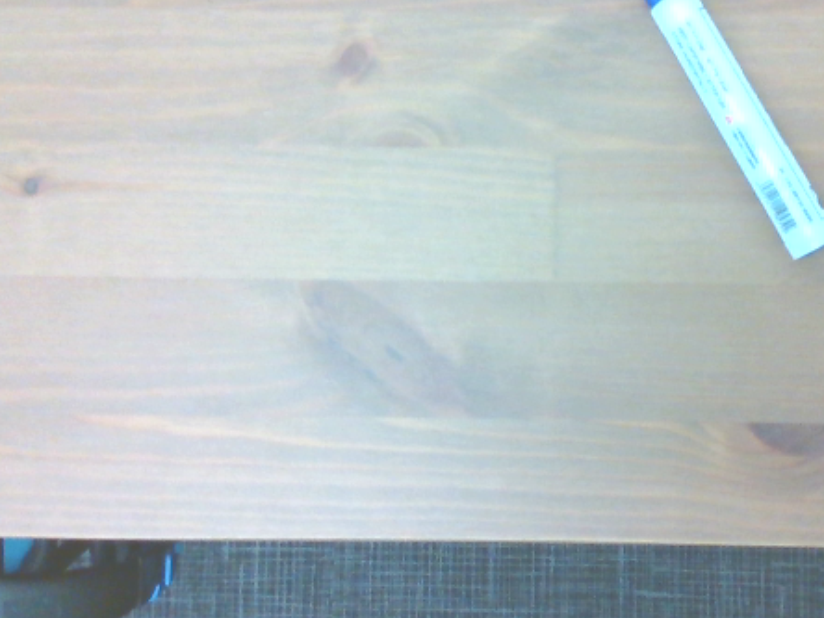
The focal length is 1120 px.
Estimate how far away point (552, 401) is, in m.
0.370
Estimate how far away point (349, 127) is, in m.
0.375
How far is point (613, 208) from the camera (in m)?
0.373
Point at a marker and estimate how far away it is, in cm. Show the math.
Position in the image: (721, 73)
Opposite edges: (692, 83), (735, 58)
Size in pixels = √((735 − 692)² + (83 − 58)²) = 50 px
Real size ≈ 1.6 cm
Depth = focal length × real size ÷ size in pixels = 1120 × 1.6 ÷ 50 = 35.8 cm
